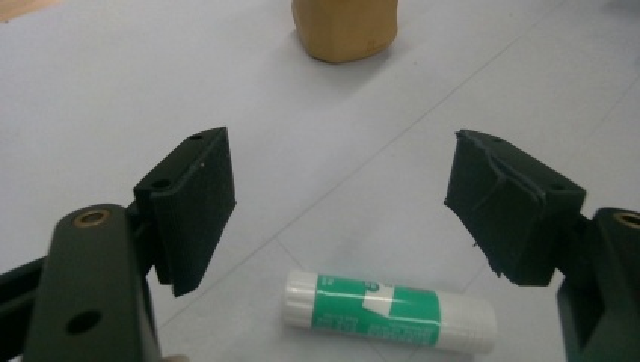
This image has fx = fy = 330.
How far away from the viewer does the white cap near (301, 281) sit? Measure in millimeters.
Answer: In this image, the depth of the white cap near (301, 281) is roughly 155 mm.
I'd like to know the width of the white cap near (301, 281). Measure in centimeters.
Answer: The physical width of the white cap near (301, 281) comes out to 1.3 cm.
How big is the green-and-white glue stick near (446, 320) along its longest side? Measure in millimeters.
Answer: Physically, the green-and-white glue stick near (446, 320) is about 98 mm in length.
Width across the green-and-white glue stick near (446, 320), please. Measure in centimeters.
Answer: To grasp the green-and-white glue stick near (446, 320), the gripper must open about 2.4 cm.
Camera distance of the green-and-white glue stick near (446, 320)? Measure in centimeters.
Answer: In this image, the depth of the green-and-white glue stick near (446, 320) is roughly 15.0 cm.
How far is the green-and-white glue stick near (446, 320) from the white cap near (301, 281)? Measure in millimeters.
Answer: A straight line from the green-and-white glue stick near (446, 320) to the white cap near (301, 281) would be 69 mm long.
